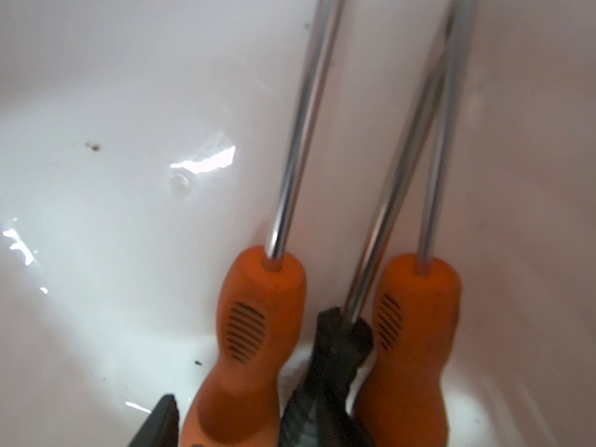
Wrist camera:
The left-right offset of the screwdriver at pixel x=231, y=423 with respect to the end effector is 0.3 inches to the left.
